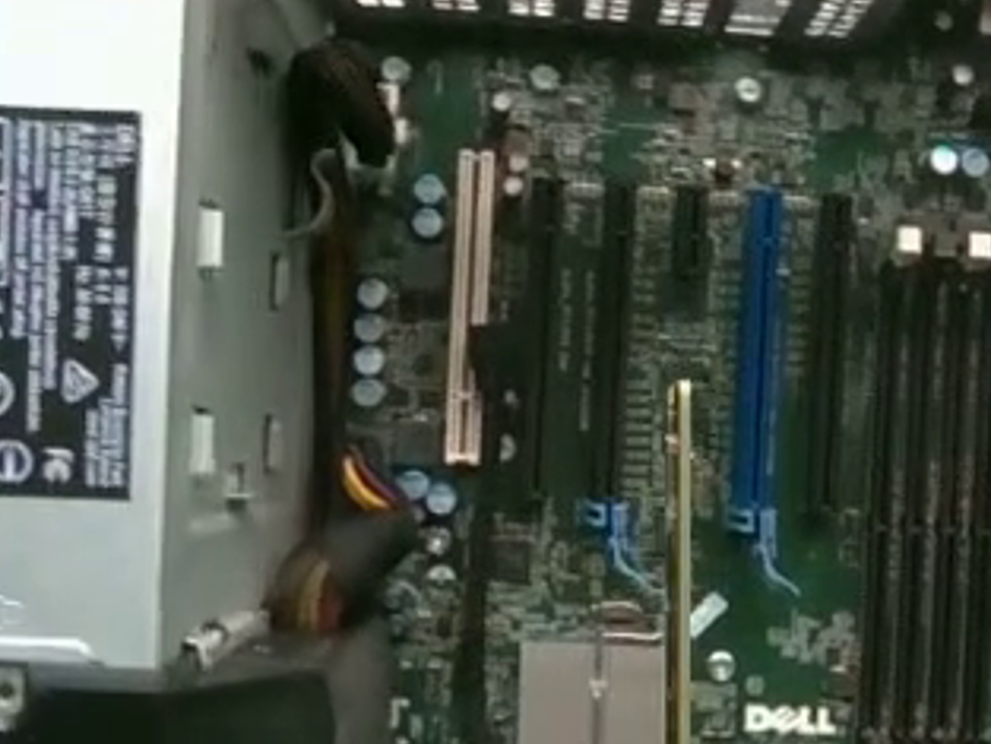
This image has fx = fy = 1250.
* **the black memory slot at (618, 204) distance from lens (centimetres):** 35
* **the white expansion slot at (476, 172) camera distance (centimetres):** 34
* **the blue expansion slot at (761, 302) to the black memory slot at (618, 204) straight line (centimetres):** 5
